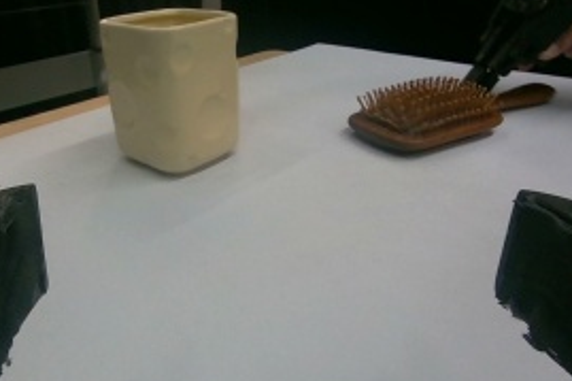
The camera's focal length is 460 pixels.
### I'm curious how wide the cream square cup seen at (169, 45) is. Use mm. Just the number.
97

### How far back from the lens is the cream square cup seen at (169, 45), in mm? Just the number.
302

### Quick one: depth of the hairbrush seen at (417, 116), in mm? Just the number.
363

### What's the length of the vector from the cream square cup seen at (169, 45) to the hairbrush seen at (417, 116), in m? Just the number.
0.201

